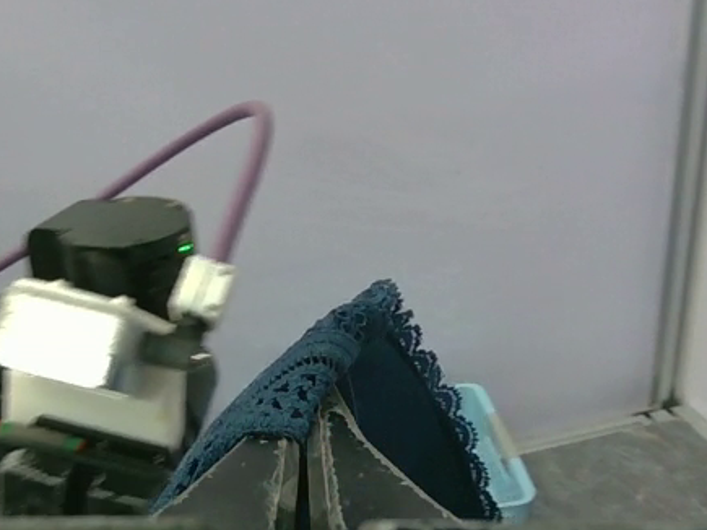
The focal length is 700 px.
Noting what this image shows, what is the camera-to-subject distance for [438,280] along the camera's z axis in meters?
0.82

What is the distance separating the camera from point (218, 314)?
213 mm

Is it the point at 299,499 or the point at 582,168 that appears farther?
the point at 582,168

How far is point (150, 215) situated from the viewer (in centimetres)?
29.7

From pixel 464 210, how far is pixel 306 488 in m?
0.72

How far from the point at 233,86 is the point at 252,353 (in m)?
0.30

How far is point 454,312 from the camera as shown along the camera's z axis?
33.03 inches

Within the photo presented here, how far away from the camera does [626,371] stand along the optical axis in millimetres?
926

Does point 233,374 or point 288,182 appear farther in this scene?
point 233,374

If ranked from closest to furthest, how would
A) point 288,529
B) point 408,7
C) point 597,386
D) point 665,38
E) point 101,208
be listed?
point 288,529 < point 101,208 < point 408,7 < point 665,38 < point 597,386

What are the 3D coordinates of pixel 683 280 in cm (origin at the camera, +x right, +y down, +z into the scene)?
(39.5, 2.0, 86.5)

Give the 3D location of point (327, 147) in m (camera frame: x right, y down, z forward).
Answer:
(-0.028, -0.119, 0.731)

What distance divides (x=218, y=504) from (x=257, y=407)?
0.04 meters

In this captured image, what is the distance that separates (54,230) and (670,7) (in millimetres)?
691

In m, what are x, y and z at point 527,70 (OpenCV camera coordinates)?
(0.177, -0.197, 0.745)

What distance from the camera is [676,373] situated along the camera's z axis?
915 mm

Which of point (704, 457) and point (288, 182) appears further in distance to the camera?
point (704, 457)

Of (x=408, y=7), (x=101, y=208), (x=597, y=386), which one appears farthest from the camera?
(x=597, y=386)

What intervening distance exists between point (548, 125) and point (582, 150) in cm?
5.2

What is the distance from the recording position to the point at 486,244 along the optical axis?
0.81 metres

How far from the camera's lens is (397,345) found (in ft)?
0.50

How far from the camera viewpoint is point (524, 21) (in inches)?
28.54

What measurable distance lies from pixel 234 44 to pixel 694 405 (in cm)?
69.9
